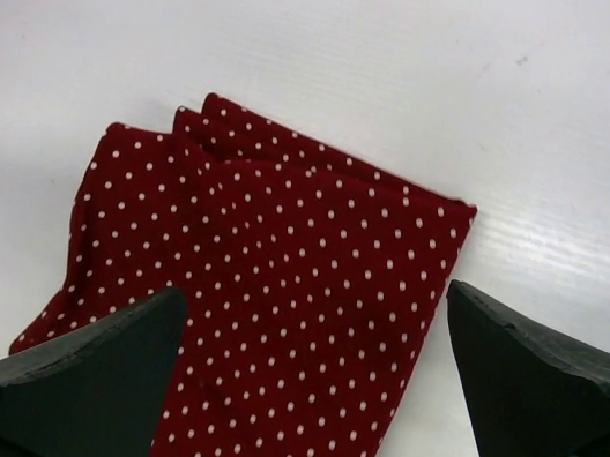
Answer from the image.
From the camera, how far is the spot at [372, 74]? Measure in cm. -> 26.0 cm
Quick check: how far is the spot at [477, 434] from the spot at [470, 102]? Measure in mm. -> 185 mm
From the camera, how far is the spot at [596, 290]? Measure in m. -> 0.232 m
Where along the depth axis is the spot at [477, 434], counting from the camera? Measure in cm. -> 11.7 cm
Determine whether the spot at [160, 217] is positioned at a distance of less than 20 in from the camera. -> Yep
